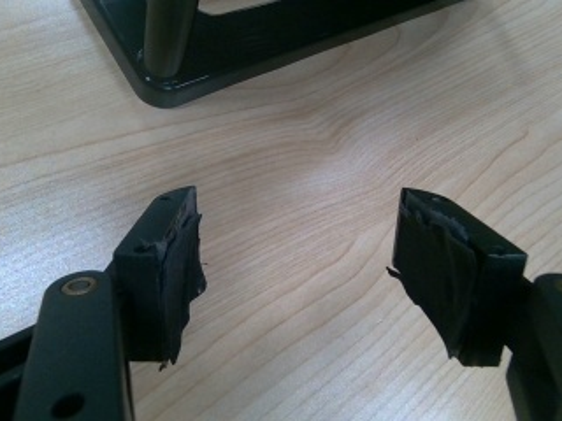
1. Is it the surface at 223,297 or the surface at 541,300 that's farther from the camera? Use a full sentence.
Out of the surface at 223,297 and the surface at 541,300, the one further from the camera is the surface at 223,297.
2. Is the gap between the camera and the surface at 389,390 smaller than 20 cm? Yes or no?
yes
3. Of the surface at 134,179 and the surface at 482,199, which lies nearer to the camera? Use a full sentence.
Between the surface at 134,179 and the surface at 482,199, the one that comes first in depth is the surface at 134,179.
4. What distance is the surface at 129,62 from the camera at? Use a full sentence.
The camera's distance to the surface at 129,62 comes out to 15.0 cm.
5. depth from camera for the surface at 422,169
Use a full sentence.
In this image, the depth of the surface at 422,169 is roughly 20.4 cm.
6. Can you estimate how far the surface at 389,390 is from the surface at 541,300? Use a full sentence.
A straight line from the surface at 541,300 to the surface at 389,390 would be 10.8 cm long.
